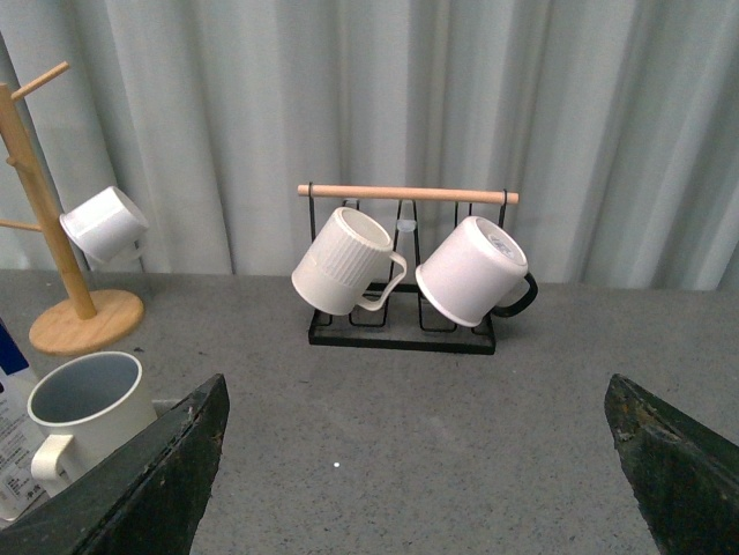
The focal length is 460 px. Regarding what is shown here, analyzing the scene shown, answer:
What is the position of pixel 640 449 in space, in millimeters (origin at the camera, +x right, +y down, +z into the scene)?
(52, 32, 87)

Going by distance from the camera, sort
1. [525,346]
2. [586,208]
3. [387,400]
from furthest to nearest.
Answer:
[586,208] → [525,346] → [387,400]

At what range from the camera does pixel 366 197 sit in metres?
0.566

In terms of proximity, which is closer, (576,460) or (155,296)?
(576,460)

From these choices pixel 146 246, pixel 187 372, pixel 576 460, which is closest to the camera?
pixel 576 460

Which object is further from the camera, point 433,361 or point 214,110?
point 214,110

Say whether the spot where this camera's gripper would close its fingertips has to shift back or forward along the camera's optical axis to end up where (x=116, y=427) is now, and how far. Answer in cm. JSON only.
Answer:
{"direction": "forward", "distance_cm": 24.8}

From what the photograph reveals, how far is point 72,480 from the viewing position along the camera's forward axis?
0.345 metres

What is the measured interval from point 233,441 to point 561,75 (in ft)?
1.895

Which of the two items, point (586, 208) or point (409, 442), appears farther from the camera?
point (586, 208)

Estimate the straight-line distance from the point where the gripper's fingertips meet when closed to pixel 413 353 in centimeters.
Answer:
45.7

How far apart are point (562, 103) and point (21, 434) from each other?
0.680 m

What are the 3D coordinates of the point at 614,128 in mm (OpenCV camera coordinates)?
(318, -201, 594)

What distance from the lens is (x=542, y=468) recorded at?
41.0 cm

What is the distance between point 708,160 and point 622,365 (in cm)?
31.4

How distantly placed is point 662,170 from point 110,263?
28.29 inches

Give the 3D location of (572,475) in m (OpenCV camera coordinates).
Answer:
(0.179, 0.170, 0.404)

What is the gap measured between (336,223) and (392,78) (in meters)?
0.217

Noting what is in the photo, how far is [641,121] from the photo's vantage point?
604 millimetres

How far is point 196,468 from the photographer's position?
83 millimetres

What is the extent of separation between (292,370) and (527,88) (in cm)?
46.4

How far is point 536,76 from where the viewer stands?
592 millimetres

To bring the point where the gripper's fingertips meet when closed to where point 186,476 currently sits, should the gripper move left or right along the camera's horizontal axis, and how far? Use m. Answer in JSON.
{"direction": "left", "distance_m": 0.040}

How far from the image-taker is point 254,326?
0.600 m

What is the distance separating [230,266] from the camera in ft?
2.372

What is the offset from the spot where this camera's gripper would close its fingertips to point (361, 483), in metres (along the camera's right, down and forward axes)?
(-0.015, 0.152, 0.298)

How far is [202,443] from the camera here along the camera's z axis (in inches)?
3.33
